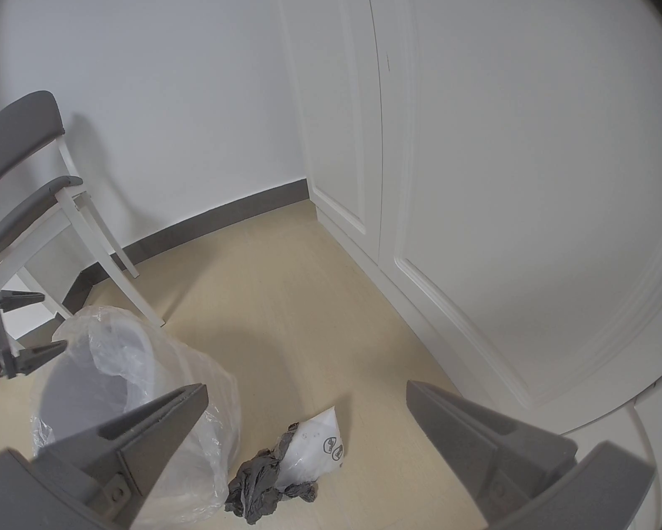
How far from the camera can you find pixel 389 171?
1.010 ft

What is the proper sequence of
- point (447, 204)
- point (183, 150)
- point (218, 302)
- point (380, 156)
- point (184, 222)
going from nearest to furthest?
point (447, 204), point (380, 156), point (218, 302), point (183, 150), point (184, 222)

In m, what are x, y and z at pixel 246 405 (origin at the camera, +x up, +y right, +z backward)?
(-0.254, -0.149, -0.327)

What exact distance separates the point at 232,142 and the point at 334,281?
0.61 metres

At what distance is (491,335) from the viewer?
0.23m

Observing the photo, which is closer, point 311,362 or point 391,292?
point 311,362

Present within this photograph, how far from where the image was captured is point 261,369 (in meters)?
0.38

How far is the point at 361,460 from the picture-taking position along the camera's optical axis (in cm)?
25.6

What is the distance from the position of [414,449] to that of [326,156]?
23.59 inches

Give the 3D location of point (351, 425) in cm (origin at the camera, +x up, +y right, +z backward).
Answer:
(-25.8, 4.0, -29.9)

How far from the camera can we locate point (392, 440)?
0.908 ft

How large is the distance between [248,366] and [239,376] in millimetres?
27

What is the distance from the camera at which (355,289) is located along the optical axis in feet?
1.73

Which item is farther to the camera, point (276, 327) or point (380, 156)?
point (276, 327)

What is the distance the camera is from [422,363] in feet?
1.23

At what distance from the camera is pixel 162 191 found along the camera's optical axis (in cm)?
64.2

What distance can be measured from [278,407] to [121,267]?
920 millimetres

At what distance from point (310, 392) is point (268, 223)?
2.140ft

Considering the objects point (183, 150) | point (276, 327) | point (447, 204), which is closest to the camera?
point (447, 204)

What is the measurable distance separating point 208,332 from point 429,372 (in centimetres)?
48.8

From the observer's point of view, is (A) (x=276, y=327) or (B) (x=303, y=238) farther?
(B) (x=303, y=238)

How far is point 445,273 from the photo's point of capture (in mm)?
277

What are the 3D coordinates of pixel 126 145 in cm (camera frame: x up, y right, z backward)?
(43.1, -68.0, -49.1)
